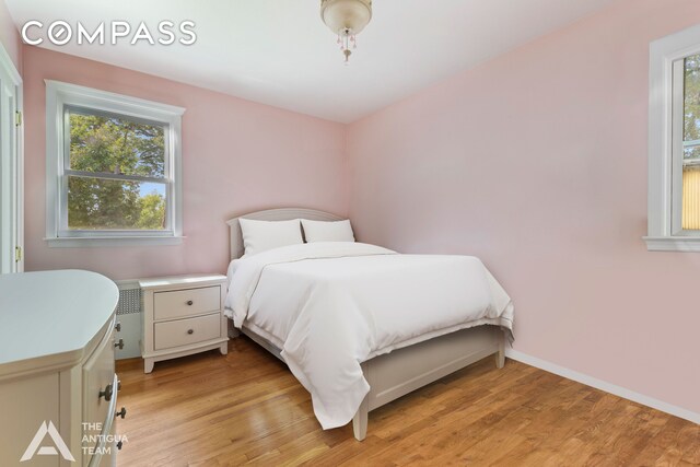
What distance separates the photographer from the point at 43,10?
1977 mm

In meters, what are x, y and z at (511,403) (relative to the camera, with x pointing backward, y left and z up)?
(-1.85, -0.93, -0.98)

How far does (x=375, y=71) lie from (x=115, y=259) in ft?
8.62

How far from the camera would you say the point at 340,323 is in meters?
1.52

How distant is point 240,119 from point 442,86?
1.96 meters

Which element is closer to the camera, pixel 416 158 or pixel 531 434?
pixel 531 434

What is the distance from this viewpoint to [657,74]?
1777 mm

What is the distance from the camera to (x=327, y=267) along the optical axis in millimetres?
2045

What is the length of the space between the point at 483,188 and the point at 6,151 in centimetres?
327

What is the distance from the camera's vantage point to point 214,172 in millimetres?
3043

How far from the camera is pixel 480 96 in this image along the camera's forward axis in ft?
8.66

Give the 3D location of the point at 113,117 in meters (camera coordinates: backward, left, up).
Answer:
(-2.65, 1.95, 0.96)

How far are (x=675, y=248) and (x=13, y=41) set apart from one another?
4.11 metres

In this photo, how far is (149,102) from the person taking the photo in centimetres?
269

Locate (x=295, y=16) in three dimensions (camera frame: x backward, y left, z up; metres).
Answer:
(-2.03, 0.34, 1.37)

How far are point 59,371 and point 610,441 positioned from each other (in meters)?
2.12

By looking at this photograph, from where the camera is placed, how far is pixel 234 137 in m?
3.17

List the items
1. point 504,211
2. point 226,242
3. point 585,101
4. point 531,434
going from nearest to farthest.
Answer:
point 531,434, point 585,101, point 504,211, point 226,242

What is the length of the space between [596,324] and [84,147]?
3.88 m

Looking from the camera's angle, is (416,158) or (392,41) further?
(416,158)

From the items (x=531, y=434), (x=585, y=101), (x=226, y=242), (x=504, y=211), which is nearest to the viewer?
(x=531, y=434)

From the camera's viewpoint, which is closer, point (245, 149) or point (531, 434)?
point (531, 434)

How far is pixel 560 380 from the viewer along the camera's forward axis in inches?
83.7
